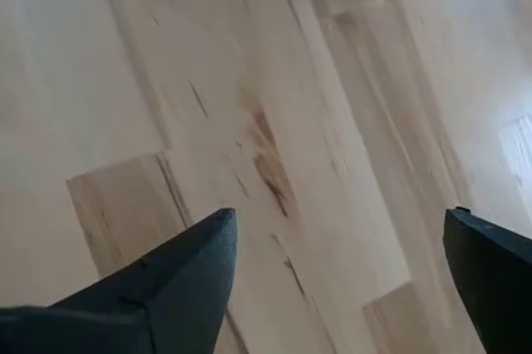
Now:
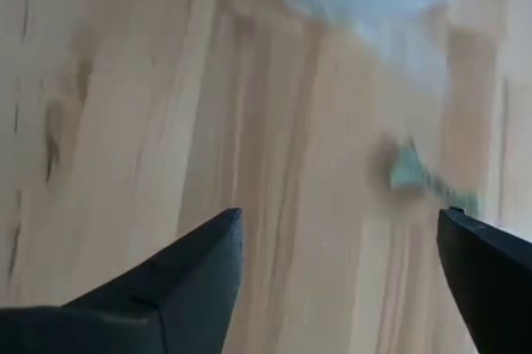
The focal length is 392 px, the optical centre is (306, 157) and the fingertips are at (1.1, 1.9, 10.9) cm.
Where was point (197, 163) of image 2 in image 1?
[374, 151]
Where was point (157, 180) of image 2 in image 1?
[355, 178]
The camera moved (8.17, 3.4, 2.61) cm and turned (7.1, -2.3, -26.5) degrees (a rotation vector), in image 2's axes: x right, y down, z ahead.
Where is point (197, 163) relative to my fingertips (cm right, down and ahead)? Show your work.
In image 1: (374, 151)
Lens distortion: small
With the camera's turn undone = (374, 151) rotated by (-7.1, 2.3, 26.5) degrees = (375, 233)
Shift in x = 375 - 197 = 178 px
Pixels from centre = 375 - 306 = 69 px
Depth = (focal length * move right - pixels from centre * move ahead) / shift = (392 * 8.17 - 69 * 2.61) / 178 = (3202.64 - 180.09) / 178 = 3022.55 / 178 = 17.0 cm
Right of the camera = (x - centre x) * depth / focal length = (197 - 306) * 17.0 / 392 = -4.7 cm
Down from the camera = (y - centre y) * depth / focal length = (163 - 157) * 17.0 / 392 = 0.3 cm
From the fingertips = (right, down, depth) - fingertips = (-4.7, 0.3, 17.0) - (1.1, 1.9, 10.9) = (-5.8, -1.6, 6.1) cm
Between the fingers? no
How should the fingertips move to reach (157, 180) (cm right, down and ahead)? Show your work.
In image 1: (355, 178)
Lens distortion: small
With the camera's turn undone = (355, 178) rotated by (-7.1, 2.3, 26.5) degrees = (345, 250)
Shift in x = 345 - 157 = 188 px
Pixels from centre = 345 - 306 = 39 px
Depth = (focal length * move right - pixels from centre * move ahead) / shift = (392 * 8.17 - 39 * 2.61) / 188 = (3202.64 - 101.79) / 188 = 3100.85 / 188 = 16.5 cm
Right of the camera = (x - centre x) * depth / focal length = (157 - 306) * 16.5 / 392 = -6.3 cm
Down from the camera = (y - centre y) * depth / focal length = (180 - 157) * 16.5 / 392 = 1.0 cm
From the fingertips = (right, down, depth) - fingertips = (-6.3, 1.0, 16.5) - (1.1, 1.9, 10.9) = (-7.4, -0.9, 5.6) cm
Between the fingers? no
